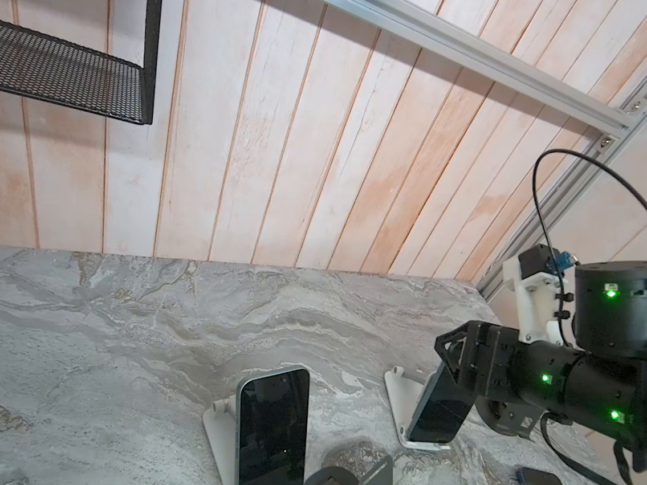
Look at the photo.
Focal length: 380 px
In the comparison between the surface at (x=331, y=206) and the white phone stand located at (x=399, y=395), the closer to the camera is the white phone stand located at (x=399, y=395).
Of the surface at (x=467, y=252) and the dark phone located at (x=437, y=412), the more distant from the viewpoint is the surface at (x=467, y=252).
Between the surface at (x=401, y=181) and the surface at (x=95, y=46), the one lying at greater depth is the surface at (x=401, y=181).
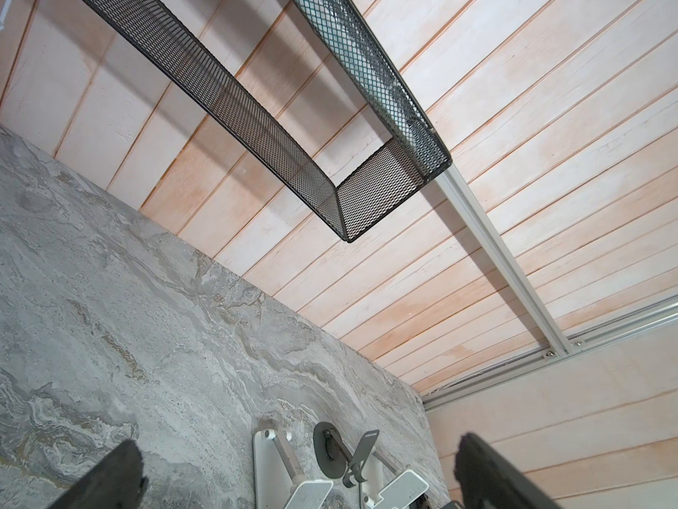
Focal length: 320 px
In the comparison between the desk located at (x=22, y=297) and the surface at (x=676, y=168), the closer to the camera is the desk located at (x=22, y=297).
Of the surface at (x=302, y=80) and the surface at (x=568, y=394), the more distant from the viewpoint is the surface at (x=568, y=394).
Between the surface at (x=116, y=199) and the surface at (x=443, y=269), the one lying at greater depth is the surface at (x=443, y=269).
